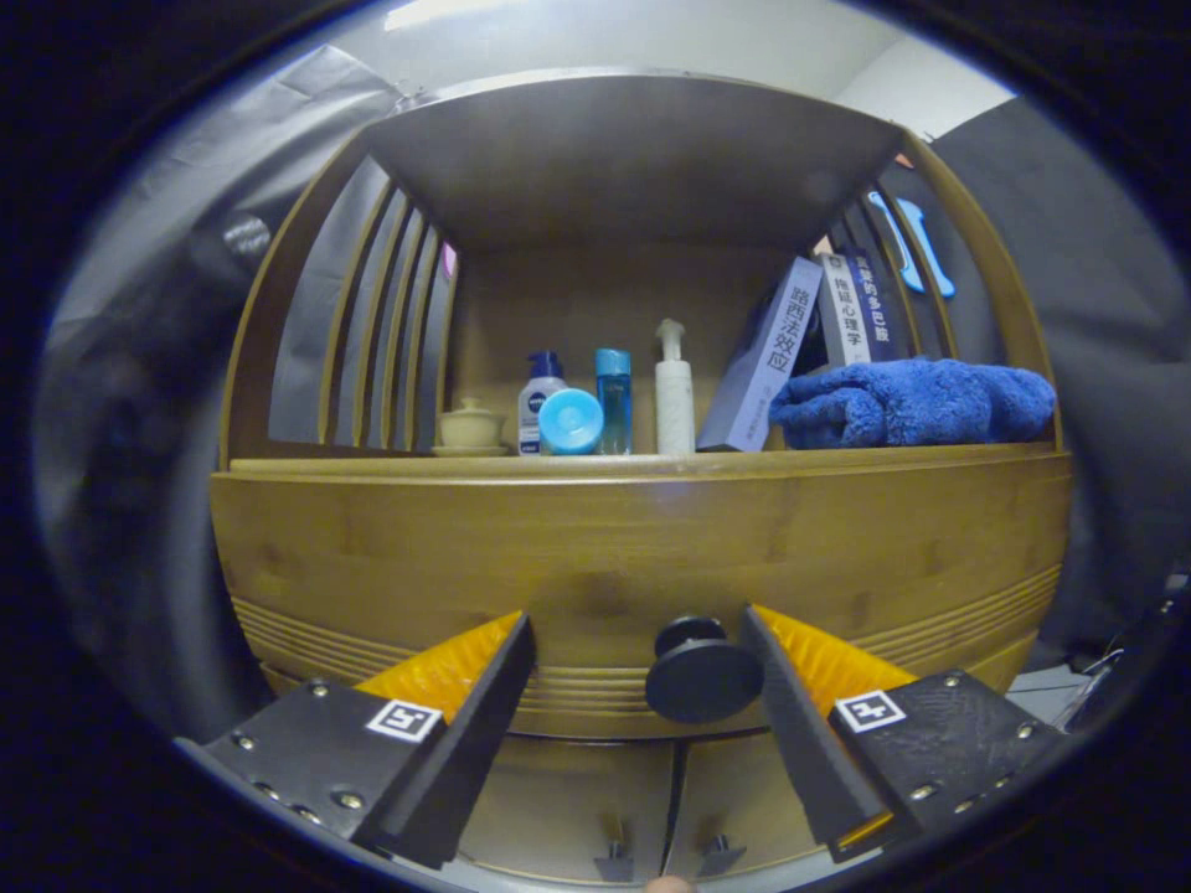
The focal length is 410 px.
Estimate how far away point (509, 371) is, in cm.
51.0
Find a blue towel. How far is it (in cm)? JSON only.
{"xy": [906, 401], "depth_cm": 17.4}
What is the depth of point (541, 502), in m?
0.151
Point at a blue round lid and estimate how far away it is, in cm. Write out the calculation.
Pixel: (570, 411)
Edge pixels: (539, 421), (603, 421)
Apparent span = 603 - 539 = 64 px
Real span ≈ 3.1 cm
Depth = focal length * real span / apparent span = 410 * 3.1 / 64 = 19.9 cm
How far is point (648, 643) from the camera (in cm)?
15.1
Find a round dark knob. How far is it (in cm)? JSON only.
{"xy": [702, 684], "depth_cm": 11.6}
